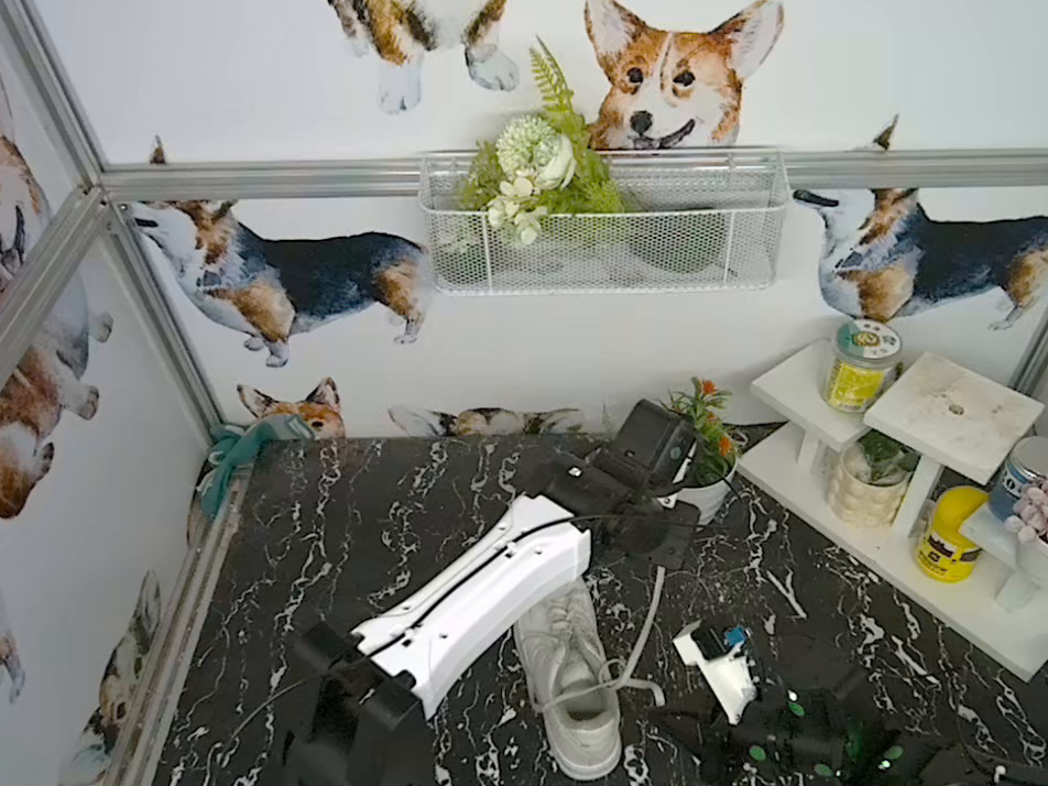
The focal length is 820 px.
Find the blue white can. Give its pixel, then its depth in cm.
(1027, 462), 87.0 cm
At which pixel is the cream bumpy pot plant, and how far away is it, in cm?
(866, 487), 105.5 cm
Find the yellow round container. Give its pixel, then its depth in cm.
(942, 554), 100.9 cm
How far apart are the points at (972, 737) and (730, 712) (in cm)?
37.6
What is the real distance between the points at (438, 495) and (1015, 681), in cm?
78.0
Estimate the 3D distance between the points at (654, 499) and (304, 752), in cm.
38.6
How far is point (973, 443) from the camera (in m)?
0.92
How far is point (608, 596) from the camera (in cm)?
106.1
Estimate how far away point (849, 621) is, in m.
1.04
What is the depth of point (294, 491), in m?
1.18
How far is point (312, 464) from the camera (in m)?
1.22
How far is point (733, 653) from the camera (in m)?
0.74
